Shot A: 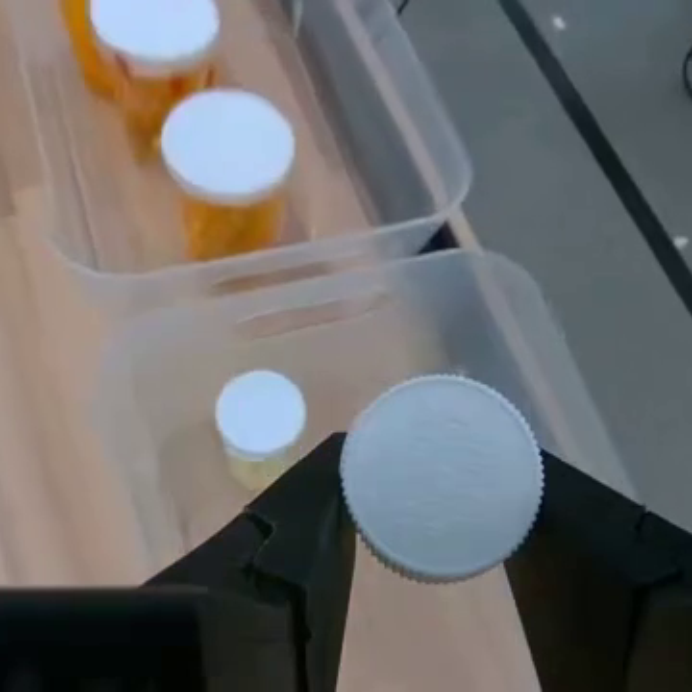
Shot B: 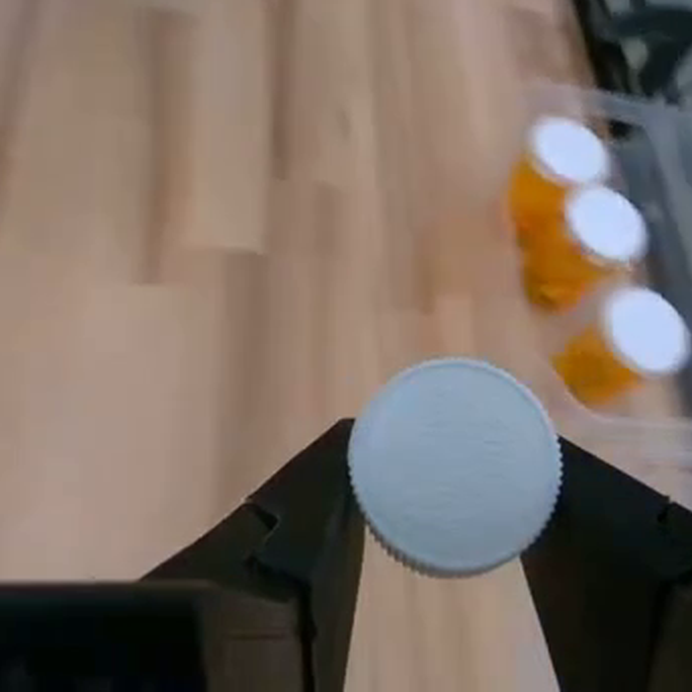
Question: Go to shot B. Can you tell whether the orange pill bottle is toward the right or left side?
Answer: Right.

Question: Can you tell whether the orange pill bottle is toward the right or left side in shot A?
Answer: Left.

